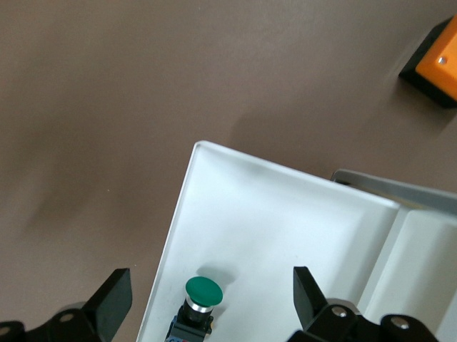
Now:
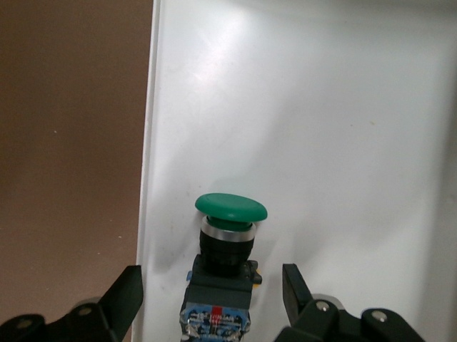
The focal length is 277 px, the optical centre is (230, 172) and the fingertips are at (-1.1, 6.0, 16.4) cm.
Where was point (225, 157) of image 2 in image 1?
[209, 257]
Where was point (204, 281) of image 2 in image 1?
[181, 326]
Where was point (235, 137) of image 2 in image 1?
[217, 248]
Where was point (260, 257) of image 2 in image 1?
[215, 315]
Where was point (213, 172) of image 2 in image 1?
[200, 264]
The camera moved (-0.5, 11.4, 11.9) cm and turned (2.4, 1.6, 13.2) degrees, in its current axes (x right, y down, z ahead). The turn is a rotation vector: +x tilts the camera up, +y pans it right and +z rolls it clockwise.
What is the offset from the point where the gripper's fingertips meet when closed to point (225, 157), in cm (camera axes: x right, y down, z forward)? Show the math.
In image 1: (209, 257)
Lens distortion: small
Without the rotation = (209, 257) rotated by (-2.4, -1.6, -13.2) degrees = (223, 273)
Shift in y = 273 - 157 = 116 px
Pixels from centre = 273 - 172 = 101 px
Depth = (focal length * move down - pixels from centre * move ahead) / shift = (277 * 11.4 - 101 * 11.9) / 116 = (3157.8 - 1201.9) / 116 = 1955.9 / 116 = 16.9 cm
Right of the camera = (x - centre x) * depth / focal length = (225 - 230) * 16.9 / 277 = -0.3 cm
Down from the camera = (y - centre y) * depth / focal length = (157 - 172) * 16.9 / 277 = -0.9 cm
From the fingertips = (right, down, depth) - fingertips = (-0.3, -0.9, 16.9) - (-1.1, 6.0, 16.4) = (0.8, -6.9, 0.5) cm
Between the fingers? no
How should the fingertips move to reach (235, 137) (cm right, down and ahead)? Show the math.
In image 1: (217, 248)
Lens distortion: small
Without the rotation = (217, 248) rotated by (-2.4, -1.6, -13.2) degrees = (228, 262)
Shift in y = 262 - 137 = 125 px
Pixels from centre = 262 - 172 = 90 px
Depth = (focal length * move down - pixels from centre * move ahead) / shift = (277 * 11.4 - 90 * 11.9) / 125 = (3157.8 - 1071) / 125 = 2086.8 / 125 = 16.7 cm
Right of the camera = (x - centre x) * depth / focal length = (235 - 230) * 16.7 / 277 = 0.3 cm
Down from the camera = (y - centre y) * depth / focal length = (137 - 172) * 16.7 / 277 = -2.1 cm
From the fingertips = (right, down, depth) - fingertips = (0.3, -2.1, 16.7) - (-1.1, 6.0, 16.4) = (1.4, -8.1, 0.3) cm
Between the fingers? no
